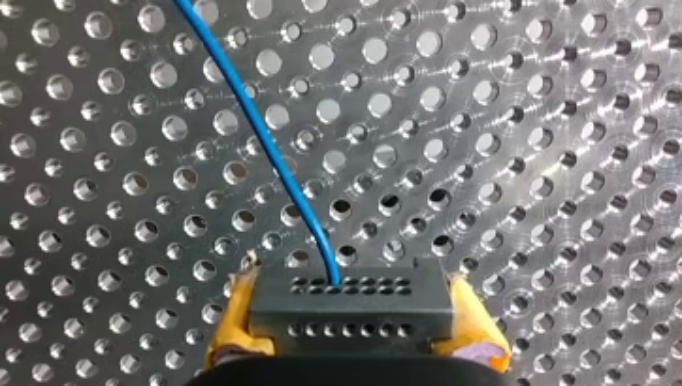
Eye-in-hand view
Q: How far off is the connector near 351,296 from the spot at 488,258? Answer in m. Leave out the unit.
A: 0.133
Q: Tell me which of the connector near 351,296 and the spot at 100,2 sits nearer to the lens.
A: connector near 351,296
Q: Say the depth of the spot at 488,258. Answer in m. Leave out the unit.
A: 0.236
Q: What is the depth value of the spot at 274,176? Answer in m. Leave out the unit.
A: 0.227
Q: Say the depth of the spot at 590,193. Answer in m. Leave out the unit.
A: 0.229
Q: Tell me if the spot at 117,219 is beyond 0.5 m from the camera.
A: Nope.
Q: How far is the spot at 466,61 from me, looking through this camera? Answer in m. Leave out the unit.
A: 0.215
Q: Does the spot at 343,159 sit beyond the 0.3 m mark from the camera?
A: Nope.
